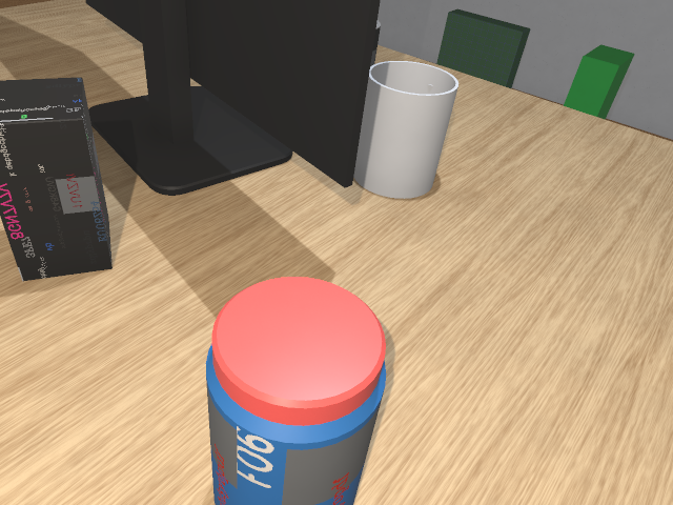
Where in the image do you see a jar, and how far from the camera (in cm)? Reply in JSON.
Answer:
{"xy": [292, 394], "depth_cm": 19.8}

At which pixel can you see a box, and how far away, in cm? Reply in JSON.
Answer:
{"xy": [44, 175], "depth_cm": 36.4}

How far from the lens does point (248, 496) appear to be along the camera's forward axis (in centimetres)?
23.7

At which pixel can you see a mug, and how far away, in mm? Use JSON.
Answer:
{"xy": [404, 127], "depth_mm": 515}

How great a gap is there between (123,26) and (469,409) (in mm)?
591

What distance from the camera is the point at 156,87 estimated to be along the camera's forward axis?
0.567 meters

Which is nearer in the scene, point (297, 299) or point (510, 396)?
point (297, 299)

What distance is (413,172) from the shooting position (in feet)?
1.793

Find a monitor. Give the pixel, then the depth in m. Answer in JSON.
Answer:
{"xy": [252, 71], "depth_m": 0.461}

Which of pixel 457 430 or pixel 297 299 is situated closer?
pixel 297 299

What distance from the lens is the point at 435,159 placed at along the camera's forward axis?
0.555 meters

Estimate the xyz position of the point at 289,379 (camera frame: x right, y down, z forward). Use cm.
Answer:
(-1.8, 4.8, 20.3)

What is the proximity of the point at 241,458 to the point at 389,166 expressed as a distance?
0.375 m

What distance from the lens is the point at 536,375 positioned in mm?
397

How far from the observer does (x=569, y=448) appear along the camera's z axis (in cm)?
35.2

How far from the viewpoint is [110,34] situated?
0.866m

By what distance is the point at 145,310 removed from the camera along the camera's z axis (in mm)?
401

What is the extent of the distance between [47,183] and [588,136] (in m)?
0.660

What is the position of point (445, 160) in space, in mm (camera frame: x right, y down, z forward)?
(127, -108, 640)

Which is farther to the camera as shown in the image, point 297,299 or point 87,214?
point 87,214

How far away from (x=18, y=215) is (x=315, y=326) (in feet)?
0.890
